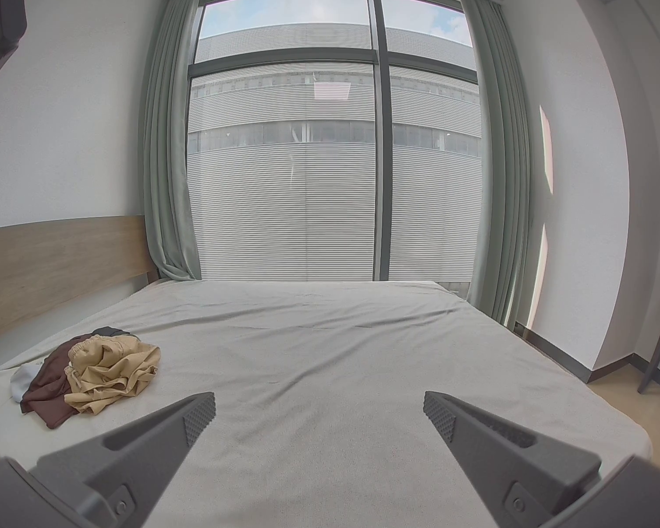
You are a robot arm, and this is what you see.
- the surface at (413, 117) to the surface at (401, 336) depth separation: 0.62 m
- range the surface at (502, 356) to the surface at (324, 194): 1.36 m
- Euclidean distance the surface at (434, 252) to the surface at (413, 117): 0.94 m
